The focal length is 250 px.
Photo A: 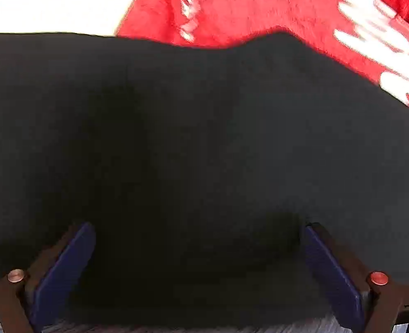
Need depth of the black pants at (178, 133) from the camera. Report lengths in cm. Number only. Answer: 13.6
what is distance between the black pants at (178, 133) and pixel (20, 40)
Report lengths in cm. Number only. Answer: 13.8
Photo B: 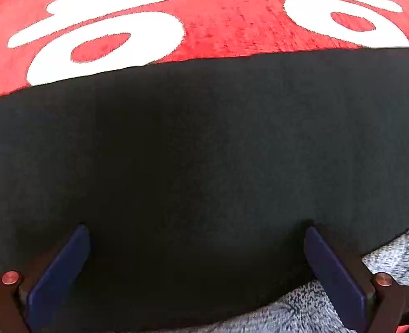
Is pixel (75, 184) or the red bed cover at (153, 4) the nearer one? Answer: pixel (75, 184)
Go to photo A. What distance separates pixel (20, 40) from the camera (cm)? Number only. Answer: 13.0
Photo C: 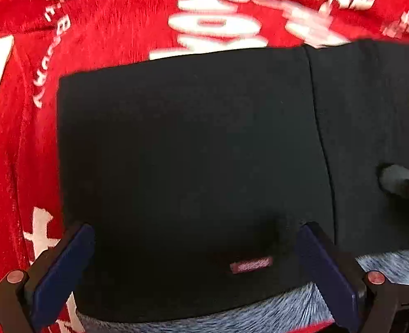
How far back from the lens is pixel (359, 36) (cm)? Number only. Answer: 45.5
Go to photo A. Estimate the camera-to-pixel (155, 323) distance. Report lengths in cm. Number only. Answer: 11.0
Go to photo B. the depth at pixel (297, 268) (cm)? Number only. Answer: 11.4
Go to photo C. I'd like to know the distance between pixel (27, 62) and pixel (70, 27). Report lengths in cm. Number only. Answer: 9.6
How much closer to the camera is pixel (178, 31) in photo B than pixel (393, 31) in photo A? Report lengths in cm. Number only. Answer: 11.3
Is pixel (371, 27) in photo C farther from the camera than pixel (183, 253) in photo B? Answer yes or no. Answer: Yes
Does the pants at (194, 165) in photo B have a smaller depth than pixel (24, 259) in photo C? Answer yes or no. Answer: Yes
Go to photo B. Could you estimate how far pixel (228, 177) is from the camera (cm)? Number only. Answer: 12.0
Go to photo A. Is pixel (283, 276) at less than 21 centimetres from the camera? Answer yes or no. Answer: Yes
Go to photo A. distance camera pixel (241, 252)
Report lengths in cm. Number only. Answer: 12.5
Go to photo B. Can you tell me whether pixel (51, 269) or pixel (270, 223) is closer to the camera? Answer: pixel (51, 269)
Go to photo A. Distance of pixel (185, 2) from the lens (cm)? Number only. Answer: 23.9
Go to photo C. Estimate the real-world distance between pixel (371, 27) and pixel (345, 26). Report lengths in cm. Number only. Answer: 12.7
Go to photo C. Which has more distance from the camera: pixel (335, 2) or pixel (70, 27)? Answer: pixel (335, 2)
